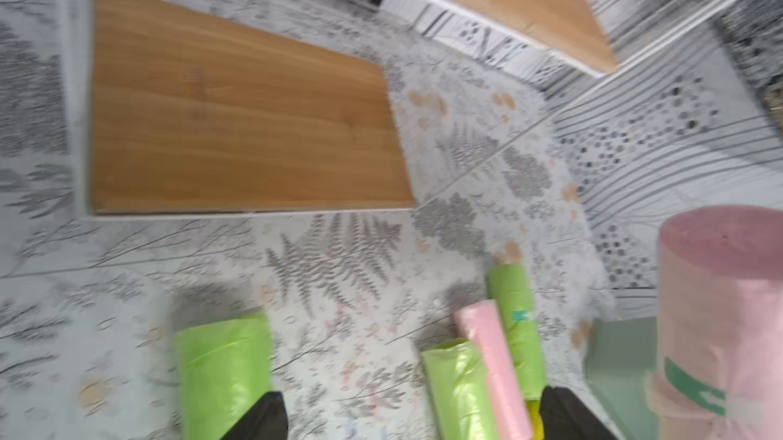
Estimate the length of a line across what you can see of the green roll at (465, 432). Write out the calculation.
True size ≈ 5.3 cm
Endpoints: (441, 438), (495, 425)
Size in the image = √((495 - 441)² + (438 - 425)²) = 56 px
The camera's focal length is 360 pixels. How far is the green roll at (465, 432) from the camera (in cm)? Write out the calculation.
Distance from the camera = focal length · true size / size in the image = 360 · 5.3 / 56 = 34.1 cm
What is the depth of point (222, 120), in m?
0.320
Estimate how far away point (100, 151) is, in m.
0.257
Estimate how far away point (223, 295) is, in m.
0.284
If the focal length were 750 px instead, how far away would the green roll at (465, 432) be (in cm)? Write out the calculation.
Distance from the camera = focal length · true size / size in the image = 750 · 5.3 / 56 = 71.0 cm
